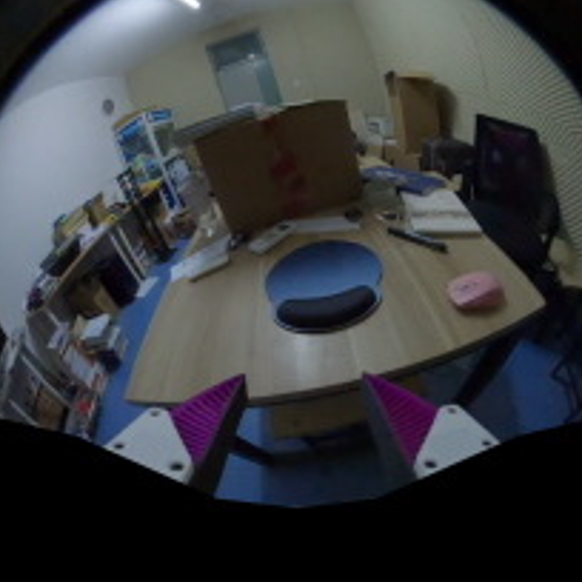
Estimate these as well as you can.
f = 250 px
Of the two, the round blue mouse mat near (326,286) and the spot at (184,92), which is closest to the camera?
the round blue mouse mat near (326,286)

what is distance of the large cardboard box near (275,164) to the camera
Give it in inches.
23.4 inches

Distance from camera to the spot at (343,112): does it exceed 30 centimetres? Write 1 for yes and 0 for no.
1

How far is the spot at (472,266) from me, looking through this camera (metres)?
0.383 metres

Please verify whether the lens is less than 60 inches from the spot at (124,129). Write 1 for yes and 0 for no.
0

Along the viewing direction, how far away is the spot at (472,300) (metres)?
0.307 metres

